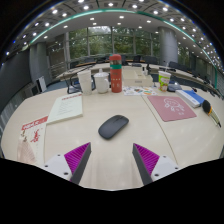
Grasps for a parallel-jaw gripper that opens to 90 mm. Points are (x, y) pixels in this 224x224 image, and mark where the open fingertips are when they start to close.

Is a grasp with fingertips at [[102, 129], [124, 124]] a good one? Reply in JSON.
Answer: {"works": false, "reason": "too_narrow"}

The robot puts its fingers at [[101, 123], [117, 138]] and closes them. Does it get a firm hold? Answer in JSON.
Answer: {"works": true}

